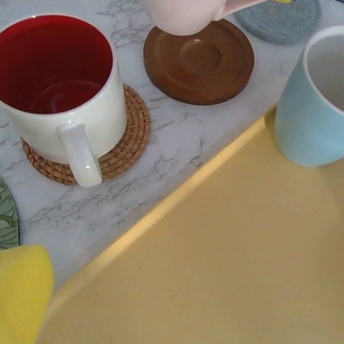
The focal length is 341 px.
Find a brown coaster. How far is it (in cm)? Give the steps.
Position in the image: (199, 59)
Edges: (146, 70), (254, 58)
Size in pixels = √((254 - 146)² + (70 - 58)²) = 109 px
Physical size ≈ 10.9 cm
Depth = focal length · physical size / size in pixels = 341 · 10.9 / 109 = 34.1 cm
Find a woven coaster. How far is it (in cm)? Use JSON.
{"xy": [129, 140], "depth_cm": 29.1}
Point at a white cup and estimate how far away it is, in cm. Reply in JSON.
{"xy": [55, 96], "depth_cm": 28.7}
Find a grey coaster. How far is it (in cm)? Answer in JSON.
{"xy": [283, 18], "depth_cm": 37.8}
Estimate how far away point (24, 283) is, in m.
0.084
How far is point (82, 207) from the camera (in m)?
0.268
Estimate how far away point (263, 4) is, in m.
0.382
